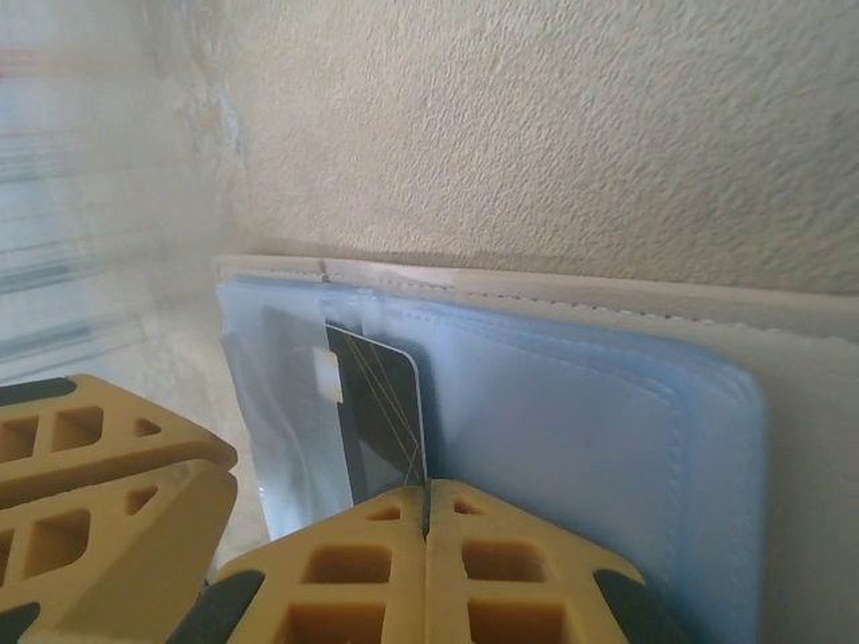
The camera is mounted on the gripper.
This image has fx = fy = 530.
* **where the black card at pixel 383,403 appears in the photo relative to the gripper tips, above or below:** above
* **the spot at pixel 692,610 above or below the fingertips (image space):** below
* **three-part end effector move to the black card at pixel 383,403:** left: 0.9 cm; up: 1.3 cm; forward: 1.4 cm
